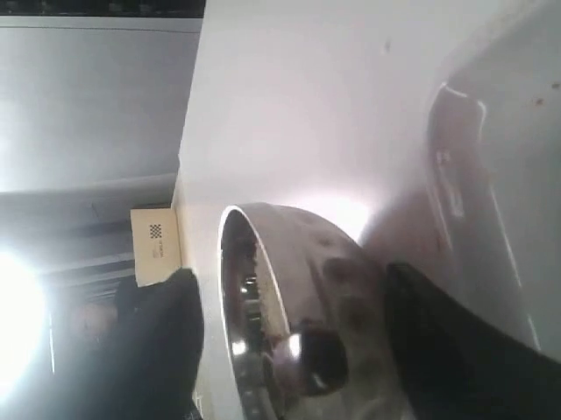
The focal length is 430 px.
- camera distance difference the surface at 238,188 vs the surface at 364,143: 0.278 meters.
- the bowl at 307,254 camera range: 0.174 meters.
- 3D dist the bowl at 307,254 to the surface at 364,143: 0.077 meters.
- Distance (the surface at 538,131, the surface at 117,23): 1.179 meters.
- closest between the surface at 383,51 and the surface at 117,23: The surface at 383,51.
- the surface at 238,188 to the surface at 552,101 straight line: 0.399 meters.
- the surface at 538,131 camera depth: 0.127 meters.
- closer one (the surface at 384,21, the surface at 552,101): The surface at 552,101.
